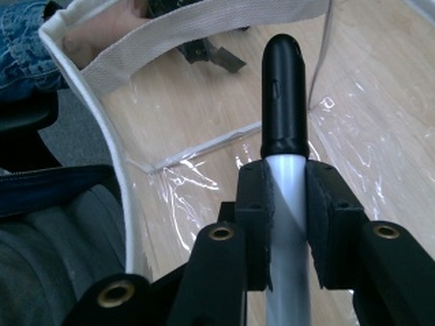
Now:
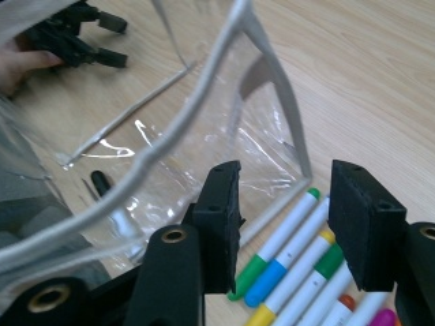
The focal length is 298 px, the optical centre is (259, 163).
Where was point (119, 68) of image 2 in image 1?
[230, 72]
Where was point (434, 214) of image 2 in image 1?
out of view
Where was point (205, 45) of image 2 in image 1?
[332, 84]
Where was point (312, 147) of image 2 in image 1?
hidden
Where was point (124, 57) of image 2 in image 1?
[241, 64]
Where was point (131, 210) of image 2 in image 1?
hidden
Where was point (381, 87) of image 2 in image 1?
out of view
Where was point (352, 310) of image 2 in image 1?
out of view
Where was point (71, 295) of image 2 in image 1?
on the gripper
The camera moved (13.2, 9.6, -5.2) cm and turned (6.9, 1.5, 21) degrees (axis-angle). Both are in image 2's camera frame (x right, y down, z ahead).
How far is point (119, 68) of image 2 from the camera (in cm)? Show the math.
Match in image 1: (230, 72)
Lens distortion: small
Corrected for the turn = (230, 72) rotated by (-6.9, -1.5, -21) degrees = (199, 126)
Parallax in x = 199 − 119 = 80 px
Pixels from centre = 199 − 259 = -60 px
Depth = (focal length × move right − pixels from centre × move ahead) ÷ parallax = (298 × 13.2 − (-60) × (-5.2)) ÷ 80 = (3933.6 − 312) ÷ 80 = 3621.6 ÷ 80 = 45.3 cm
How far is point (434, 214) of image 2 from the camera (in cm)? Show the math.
Match in image 1: out of view, so can't triangulate
Estimated depth ≈ 29.0 cm
